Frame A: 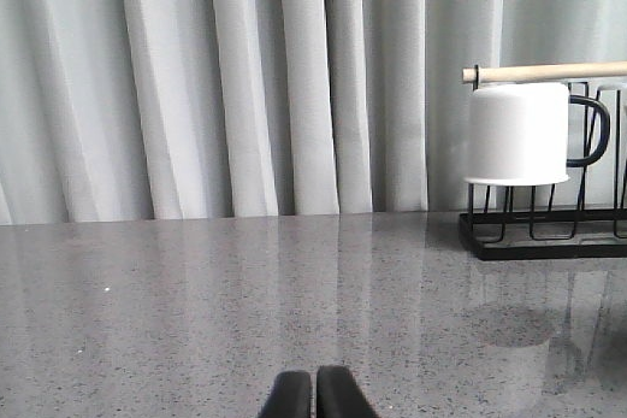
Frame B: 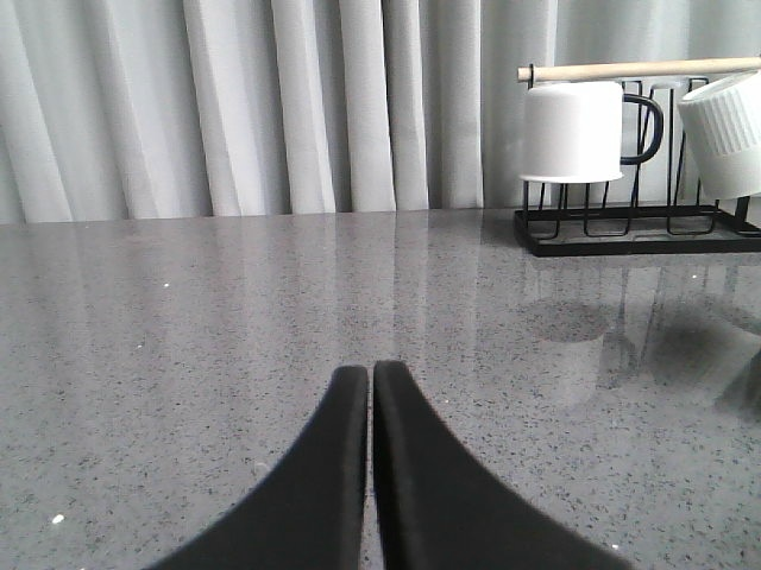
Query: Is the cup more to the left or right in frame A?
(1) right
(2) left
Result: 1
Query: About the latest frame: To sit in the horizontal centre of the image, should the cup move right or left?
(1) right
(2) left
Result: 2
